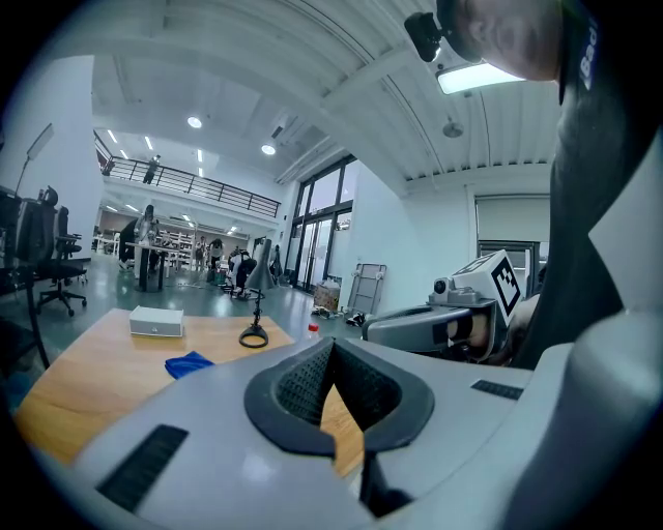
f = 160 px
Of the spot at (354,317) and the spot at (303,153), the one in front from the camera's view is the spot at (354,317).
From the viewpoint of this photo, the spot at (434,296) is eighteen centimetres away.
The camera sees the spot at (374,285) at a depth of two hundred seventy-two centimetres.
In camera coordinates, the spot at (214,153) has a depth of three hundred eighty-four centimetres.
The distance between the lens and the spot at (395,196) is two hundred sixty-eight centimetres.
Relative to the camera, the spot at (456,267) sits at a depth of one hundred eighty-four centimetres.
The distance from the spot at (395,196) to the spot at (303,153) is three hundred sixty centimetres.
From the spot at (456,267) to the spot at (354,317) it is one hundred eighty centimetres.
